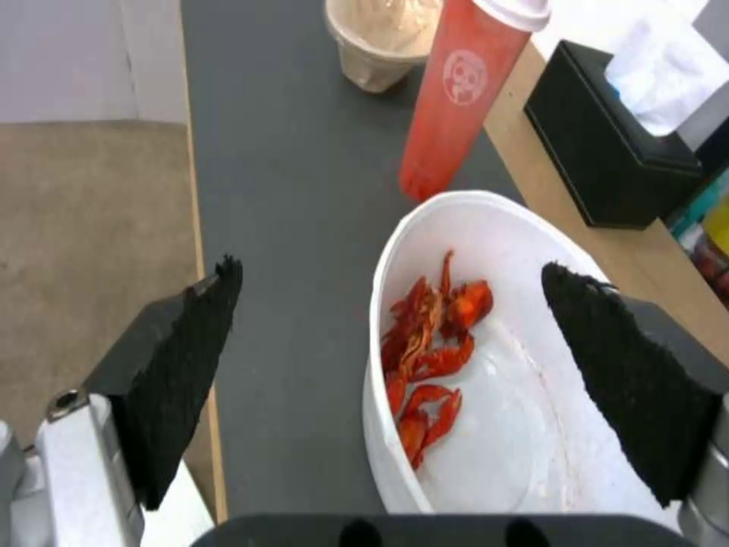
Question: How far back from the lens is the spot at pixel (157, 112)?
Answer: 135.1 centimetres

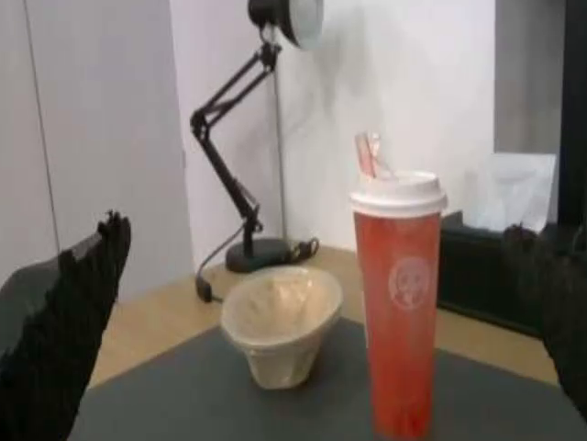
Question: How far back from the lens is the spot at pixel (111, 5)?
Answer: 121.6 centimetres

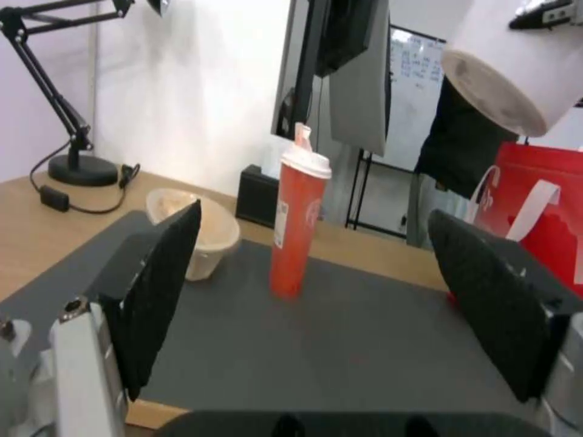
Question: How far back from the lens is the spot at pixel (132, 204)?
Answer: 67.8 centimetres

